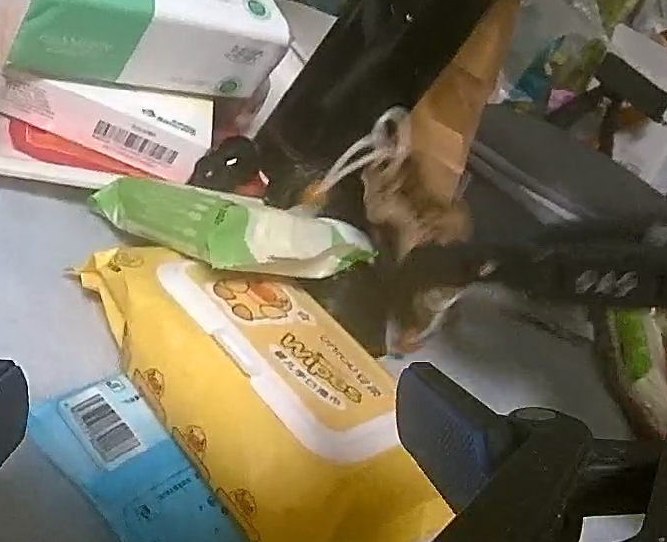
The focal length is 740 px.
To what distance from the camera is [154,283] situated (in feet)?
0.78

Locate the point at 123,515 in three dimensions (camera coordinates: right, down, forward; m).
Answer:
(-0.059, 0.073, 0.203)

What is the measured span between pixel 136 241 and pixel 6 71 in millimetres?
94

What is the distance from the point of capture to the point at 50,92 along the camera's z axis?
0.30 meters

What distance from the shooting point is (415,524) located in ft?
0.75

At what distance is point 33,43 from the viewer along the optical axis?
271 millimetres

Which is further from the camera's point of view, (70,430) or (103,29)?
(103,29)

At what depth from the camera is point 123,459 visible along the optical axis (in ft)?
0.71

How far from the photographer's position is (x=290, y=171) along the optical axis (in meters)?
0.41

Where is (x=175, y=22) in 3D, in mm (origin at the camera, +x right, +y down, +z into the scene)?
(-66, -106, 298)

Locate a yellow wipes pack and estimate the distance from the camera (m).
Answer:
(268, 386), 0.220 m

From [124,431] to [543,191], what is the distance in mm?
313

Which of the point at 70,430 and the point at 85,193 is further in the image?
the point at 85,193

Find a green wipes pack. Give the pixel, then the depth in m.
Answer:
(230, 227), 0.239 m

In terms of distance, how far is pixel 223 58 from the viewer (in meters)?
0.33

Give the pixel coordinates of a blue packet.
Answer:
[129,465]

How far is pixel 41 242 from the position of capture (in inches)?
10.52

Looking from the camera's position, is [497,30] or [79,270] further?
[497,30]

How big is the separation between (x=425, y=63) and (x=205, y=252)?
19.6 centimetres

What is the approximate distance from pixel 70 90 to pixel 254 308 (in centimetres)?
13.7
